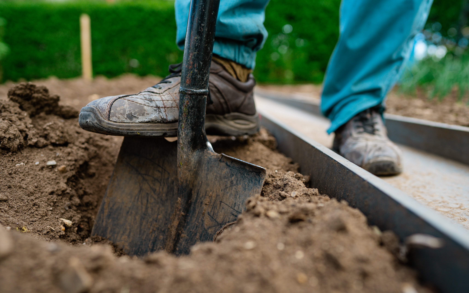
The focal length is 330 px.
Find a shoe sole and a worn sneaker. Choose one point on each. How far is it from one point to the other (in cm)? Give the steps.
Shoe sole: at (171, 128), depth ≈ 51.1 cm
Worn sneaker: at (165, 108), depth ≈ 51.1 cm
Difference in the image plane ≈ 3.3 cm
Depth difference = 51.1 - 51.1 = 0.0 cm
Distance = √(difference in the image plane² + depth difference²) = √(3.3² + 0.0²) = 3.3 cm
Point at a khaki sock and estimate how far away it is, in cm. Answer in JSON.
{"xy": [233, 68], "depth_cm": 59.8}
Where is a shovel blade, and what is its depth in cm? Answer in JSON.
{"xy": [160, 202], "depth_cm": 51.7}
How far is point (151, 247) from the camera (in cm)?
49.4
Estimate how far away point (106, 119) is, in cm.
45.8
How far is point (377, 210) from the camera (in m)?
0.346
